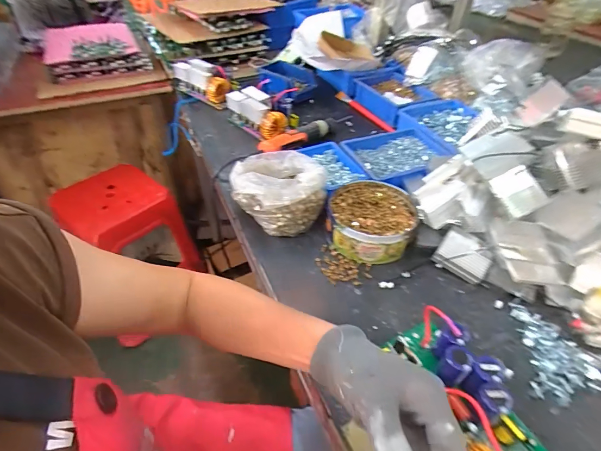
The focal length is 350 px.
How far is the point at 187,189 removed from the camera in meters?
1.493

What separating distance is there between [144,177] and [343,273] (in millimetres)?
869

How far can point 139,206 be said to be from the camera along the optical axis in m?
1.073

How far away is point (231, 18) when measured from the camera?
1115mm

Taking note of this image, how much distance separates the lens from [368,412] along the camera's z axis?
23.6cm

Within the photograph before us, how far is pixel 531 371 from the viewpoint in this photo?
0.431 meters

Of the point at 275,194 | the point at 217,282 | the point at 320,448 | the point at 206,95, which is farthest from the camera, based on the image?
the point at 206,95

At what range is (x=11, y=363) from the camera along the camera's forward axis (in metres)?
0.220

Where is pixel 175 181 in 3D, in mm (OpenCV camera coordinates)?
(-534, -187, 1479)

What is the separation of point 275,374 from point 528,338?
0.879 m

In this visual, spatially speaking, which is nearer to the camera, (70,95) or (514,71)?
(514,71)

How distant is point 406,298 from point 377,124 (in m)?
0.527

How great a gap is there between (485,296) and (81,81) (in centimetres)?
133.0

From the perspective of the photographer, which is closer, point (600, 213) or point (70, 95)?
point (600, 213)

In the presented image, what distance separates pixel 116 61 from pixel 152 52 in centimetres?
17.3

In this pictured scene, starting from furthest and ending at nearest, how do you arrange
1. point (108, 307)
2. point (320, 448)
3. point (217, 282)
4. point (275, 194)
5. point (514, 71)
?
point (514, 71), point (275, 194), point (320, 448), point (217, 282), point (108, 307)

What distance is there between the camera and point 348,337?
28.9 centimetres

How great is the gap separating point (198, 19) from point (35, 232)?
3.557ft

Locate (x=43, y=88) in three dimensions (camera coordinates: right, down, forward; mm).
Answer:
(-862, -459, 1159)

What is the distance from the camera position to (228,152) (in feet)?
2.623

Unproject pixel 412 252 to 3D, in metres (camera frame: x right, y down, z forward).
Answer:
(0.187, 0.046, 0.576)

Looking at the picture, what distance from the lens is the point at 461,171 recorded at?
20.88 inches

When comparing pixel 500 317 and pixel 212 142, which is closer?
pixel 500 317
